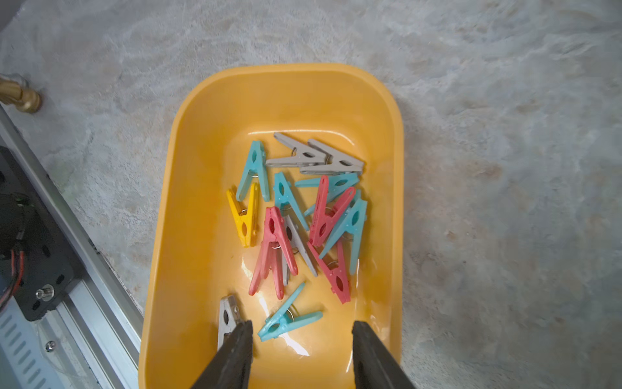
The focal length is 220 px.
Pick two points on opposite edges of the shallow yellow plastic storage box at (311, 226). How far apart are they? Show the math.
Physical size ≈ 16.4 cm
Opposite edges: (157, 225), (402, 228)
Size in the image = √((402 − 157)² + (228 − 225)²) = 245 px
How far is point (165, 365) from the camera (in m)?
0.154
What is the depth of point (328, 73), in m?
0.152
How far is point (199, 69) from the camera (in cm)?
24.9
